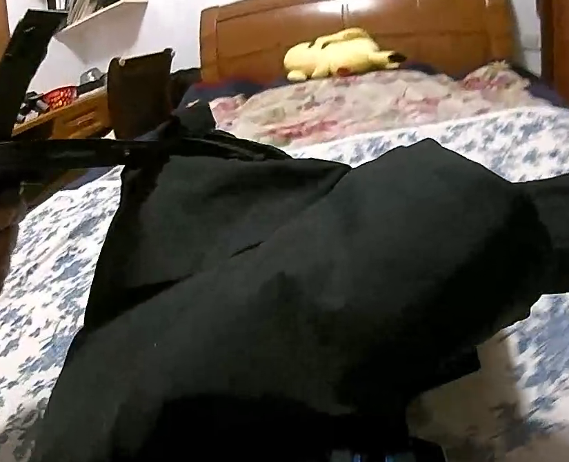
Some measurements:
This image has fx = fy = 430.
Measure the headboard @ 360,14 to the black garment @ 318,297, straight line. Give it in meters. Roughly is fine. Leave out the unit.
2.03
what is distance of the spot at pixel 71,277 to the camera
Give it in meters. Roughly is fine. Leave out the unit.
0.46
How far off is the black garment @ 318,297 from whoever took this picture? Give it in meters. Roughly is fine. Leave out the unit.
0.10
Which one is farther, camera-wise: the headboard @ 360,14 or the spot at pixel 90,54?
spot at pixel 90,54
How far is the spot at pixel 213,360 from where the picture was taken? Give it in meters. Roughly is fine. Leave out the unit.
0.10
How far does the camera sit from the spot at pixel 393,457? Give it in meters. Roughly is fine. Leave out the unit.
0.08
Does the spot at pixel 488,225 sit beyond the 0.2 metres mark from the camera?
No
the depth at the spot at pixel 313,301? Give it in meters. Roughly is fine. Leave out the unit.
0.10
